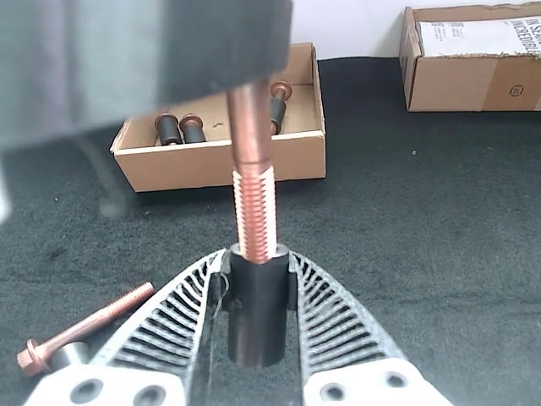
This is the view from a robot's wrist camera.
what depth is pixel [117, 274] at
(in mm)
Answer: 261
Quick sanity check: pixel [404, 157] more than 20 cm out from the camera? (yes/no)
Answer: Yes.
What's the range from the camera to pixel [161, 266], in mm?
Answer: 263
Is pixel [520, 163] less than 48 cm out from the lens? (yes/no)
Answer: Yes.
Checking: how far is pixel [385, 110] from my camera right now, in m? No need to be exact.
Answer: 0.36
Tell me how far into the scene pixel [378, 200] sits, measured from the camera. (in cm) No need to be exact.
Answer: 29
